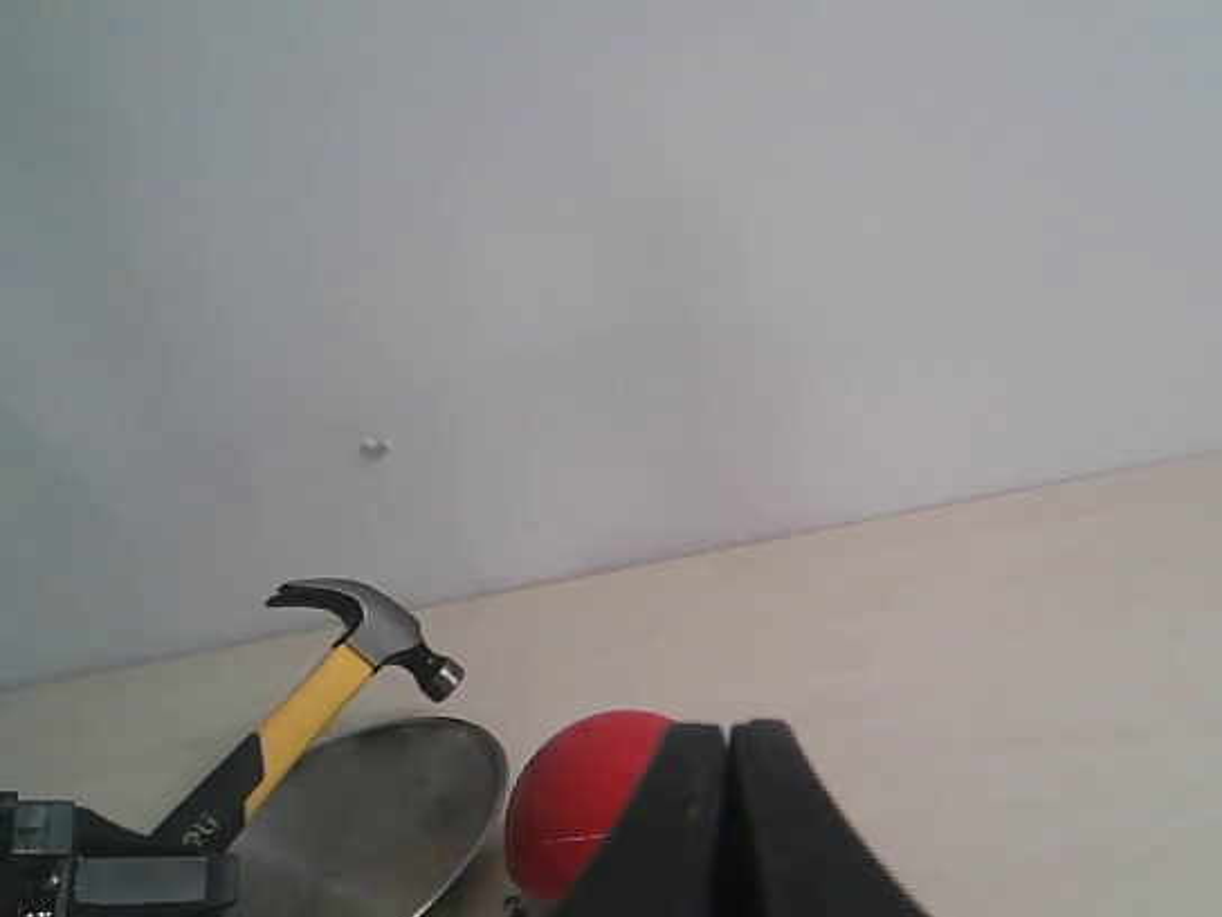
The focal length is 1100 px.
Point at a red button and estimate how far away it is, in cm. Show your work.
Location: (582, 821)
Endpoints: (519, 886), (618, 710)
Size in pixels = √((618 - 519)² + (886 - 710)²) = 202 px
True size ≈ 7.4 cm
Distance from the camera = focal length × true size / size in pixels = 1100 × 7.4 / 202 = 40.3 cm
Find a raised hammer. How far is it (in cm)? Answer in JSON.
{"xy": [338, 675], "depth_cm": 48.7}
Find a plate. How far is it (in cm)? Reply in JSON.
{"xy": [338, 864], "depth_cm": 54.5}
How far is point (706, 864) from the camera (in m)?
0.09
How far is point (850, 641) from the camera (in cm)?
57.9
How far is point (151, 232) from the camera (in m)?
0.68
